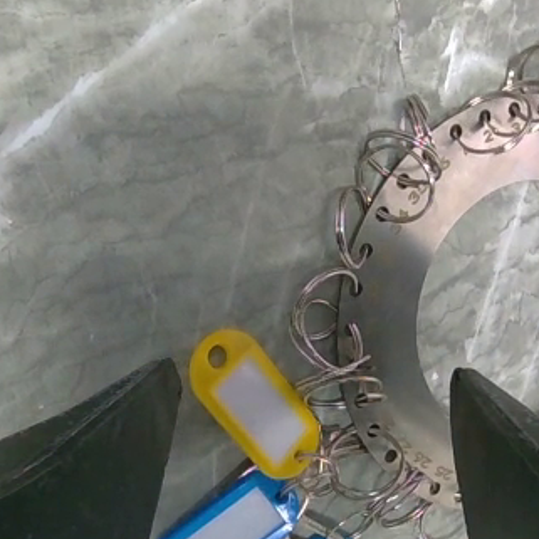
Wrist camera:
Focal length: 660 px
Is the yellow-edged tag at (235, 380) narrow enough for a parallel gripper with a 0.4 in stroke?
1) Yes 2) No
2)
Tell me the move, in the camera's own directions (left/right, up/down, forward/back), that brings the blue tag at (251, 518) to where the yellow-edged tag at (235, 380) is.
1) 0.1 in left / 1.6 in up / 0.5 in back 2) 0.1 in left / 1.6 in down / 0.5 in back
1)
